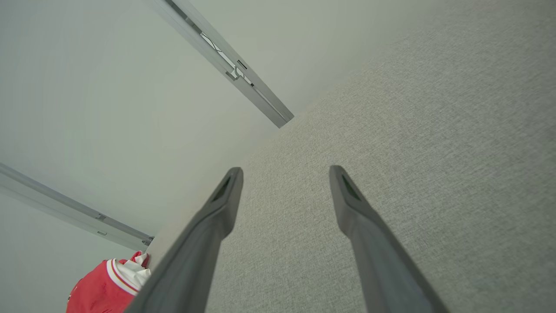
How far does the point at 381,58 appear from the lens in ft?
1.17

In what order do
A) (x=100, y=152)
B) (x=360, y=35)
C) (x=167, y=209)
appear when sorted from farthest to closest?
(x=167, y=209) → (x=100, y=152) → (x=360, y=35)

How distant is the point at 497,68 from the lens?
0.631 feet

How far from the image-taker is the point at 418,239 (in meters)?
0.16

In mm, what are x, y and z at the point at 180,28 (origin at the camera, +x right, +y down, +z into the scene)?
(-276, -362, 605)

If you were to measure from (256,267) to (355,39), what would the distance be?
652mm

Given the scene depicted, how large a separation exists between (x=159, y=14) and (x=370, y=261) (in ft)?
2.49

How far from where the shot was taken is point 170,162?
2.886 ft

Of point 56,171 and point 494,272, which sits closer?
point 494,272

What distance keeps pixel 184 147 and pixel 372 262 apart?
87.0 centimetres

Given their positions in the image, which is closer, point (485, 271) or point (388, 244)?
point (388, 244)

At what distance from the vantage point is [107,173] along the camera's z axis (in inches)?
35.65

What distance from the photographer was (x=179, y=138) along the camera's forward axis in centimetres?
81.6

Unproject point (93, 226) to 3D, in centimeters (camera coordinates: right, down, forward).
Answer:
(-85.8, 33.2, 97.4)

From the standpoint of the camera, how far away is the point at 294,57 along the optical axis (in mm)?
653

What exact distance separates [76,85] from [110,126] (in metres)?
0.17

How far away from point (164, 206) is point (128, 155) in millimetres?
310

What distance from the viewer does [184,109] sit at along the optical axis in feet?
2.46

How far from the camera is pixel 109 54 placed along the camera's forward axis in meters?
0.65

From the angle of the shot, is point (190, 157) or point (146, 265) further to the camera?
point (190, 157)

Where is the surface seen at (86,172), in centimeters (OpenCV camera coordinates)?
(-81.9, 7.3, 89.8)

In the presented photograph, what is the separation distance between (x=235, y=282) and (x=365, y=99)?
0.970ft

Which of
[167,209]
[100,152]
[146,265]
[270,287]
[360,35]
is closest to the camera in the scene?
[270,287]
